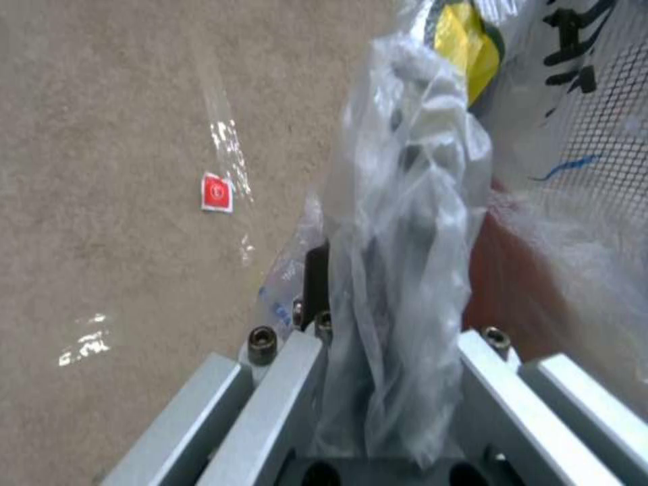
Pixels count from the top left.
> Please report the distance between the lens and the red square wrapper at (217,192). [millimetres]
approximately 524 mm
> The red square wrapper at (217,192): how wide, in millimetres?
approximately 47 mm
